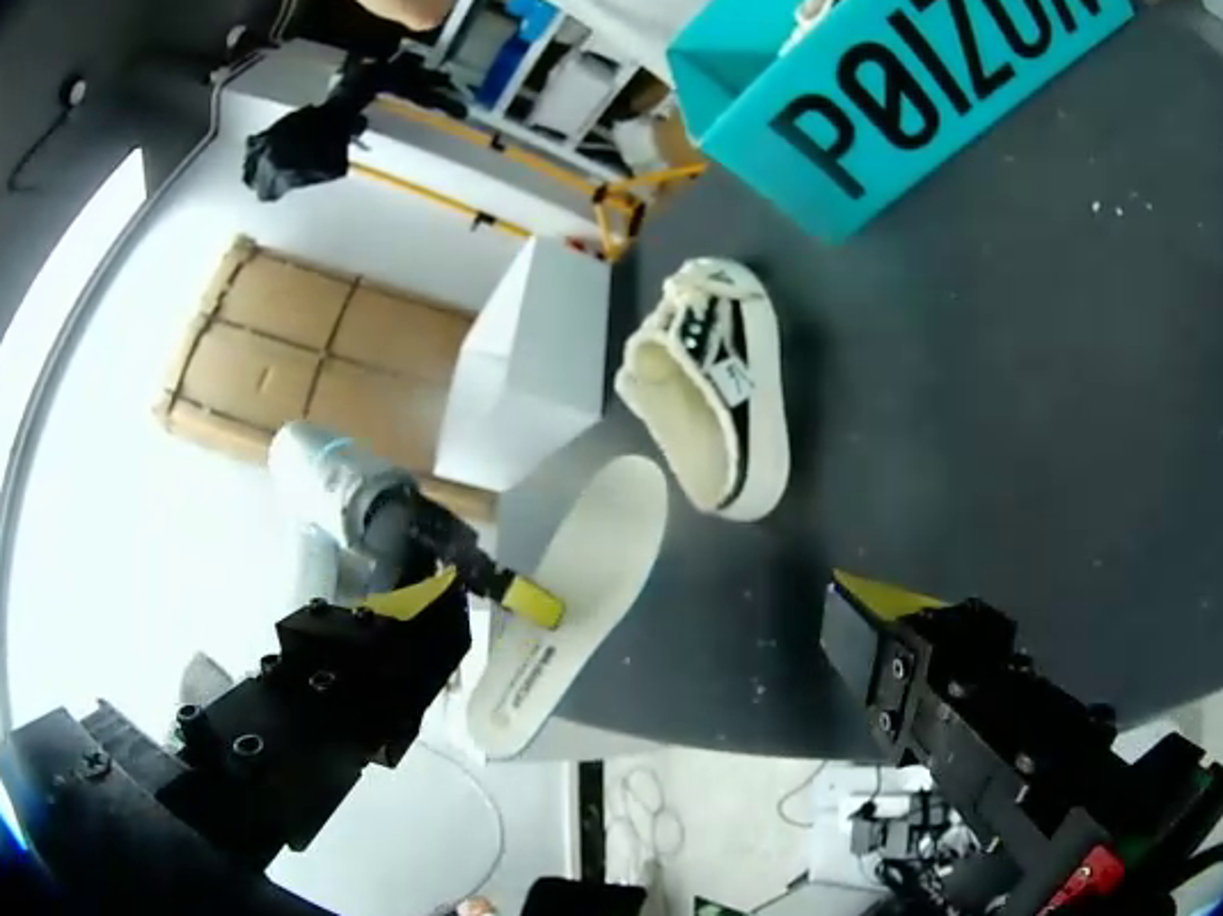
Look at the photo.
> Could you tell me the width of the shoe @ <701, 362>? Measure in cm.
12.7
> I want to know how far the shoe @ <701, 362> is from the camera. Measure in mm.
355
